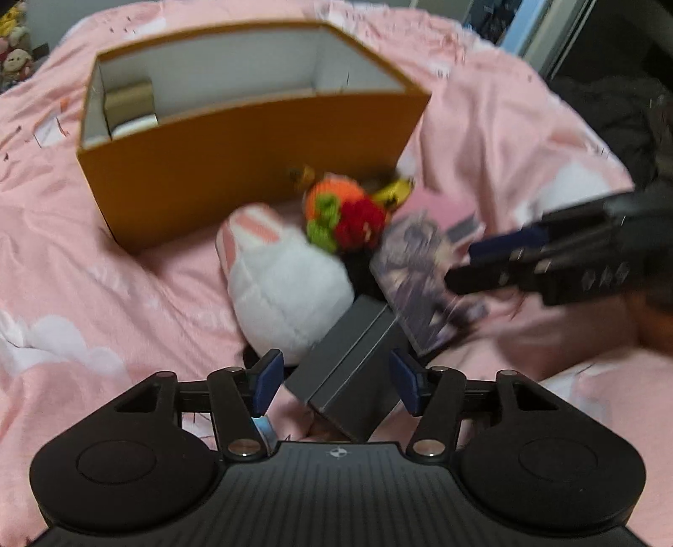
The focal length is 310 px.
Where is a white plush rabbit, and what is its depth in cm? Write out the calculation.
Position in the image: (286, 286)
Edge pixels: (236, 320), (308, 241)
Size in the image = √((308 − 236)² + (320 − 241)²) = 107 px
Real size ≈ 6.8 cm
Depth = focal length × real size ÷ size in the image = 310 × 6.8 ÷ 107 = 19.7 cm
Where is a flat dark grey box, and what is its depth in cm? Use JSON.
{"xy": [349, 370], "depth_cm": 17.1}
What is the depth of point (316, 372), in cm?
17.4
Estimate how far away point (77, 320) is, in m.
0.149
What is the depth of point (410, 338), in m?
0.189
